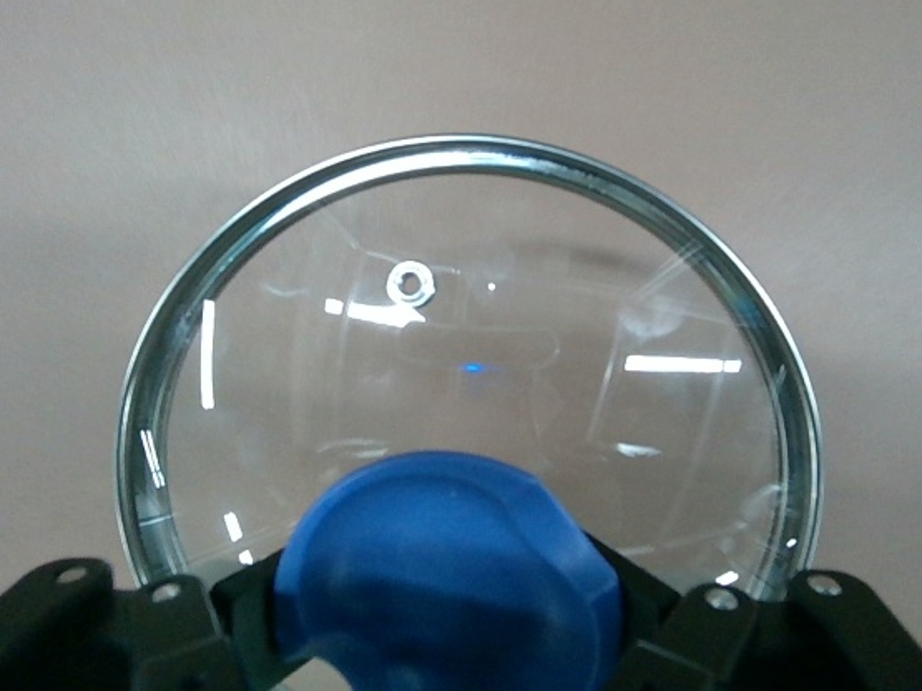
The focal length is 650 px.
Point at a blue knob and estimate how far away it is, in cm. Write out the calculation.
Location: (437, 573)
Edge pixels: (278, 571), (613, 571)
Size in pixels = 613 - 278 = 335 px
True size ≈ 5.9 cm
Distance from the camera = focal length * true size / size in pixels = 650 * 5.9 / 335 = 11.4 cm
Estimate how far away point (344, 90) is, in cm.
27.1
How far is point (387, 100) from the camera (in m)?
0.272
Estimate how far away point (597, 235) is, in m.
0.266
